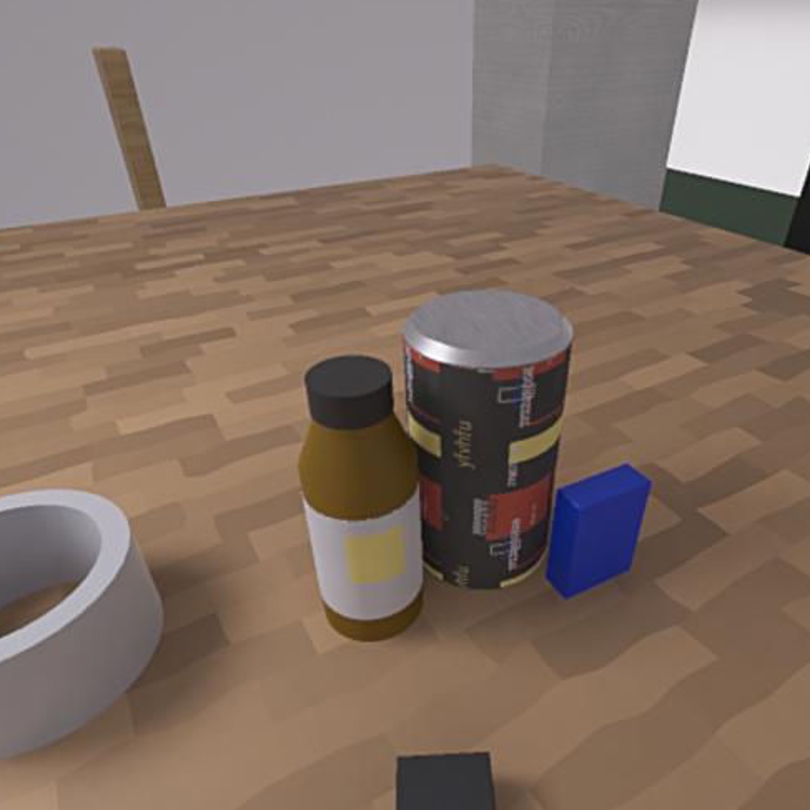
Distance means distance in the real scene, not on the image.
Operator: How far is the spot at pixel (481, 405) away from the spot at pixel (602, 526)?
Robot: 83 mm
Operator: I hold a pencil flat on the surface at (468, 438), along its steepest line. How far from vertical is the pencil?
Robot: 0 degrees
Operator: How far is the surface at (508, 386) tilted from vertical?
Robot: 0 degrees
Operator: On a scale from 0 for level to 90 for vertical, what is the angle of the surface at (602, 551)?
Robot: 90 degrees
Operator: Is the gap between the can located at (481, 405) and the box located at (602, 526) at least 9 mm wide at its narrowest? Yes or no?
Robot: no
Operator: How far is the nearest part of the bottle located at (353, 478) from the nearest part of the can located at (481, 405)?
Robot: 5 mm
